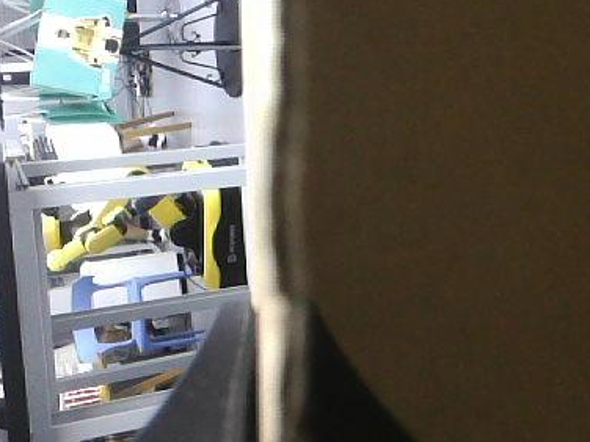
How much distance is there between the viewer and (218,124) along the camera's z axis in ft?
12.409

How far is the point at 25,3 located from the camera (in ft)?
9.757

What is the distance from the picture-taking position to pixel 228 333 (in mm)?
105

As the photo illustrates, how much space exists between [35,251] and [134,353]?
2443 mm

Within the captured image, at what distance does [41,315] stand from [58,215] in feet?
5.218

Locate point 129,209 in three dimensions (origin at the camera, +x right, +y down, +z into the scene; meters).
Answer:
(-0.666, -0.047, 3.104)

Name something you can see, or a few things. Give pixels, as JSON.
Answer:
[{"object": "board", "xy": [520, 130]}]

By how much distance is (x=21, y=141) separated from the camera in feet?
9.875

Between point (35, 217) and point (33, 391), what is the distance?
37.2cm

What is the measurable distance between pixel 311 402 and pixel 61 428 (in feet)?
5.952

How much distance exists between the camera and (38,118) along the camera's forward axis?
3007 millimetres

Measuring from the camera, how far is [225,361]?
9.7 centimetres

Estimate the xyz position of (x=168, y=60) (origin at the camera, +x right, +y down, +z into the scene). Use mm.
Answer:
(-643, -820, 3878)

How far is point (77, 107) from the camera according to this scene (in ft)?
9.987

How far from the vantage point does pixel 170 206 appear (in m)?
3.416
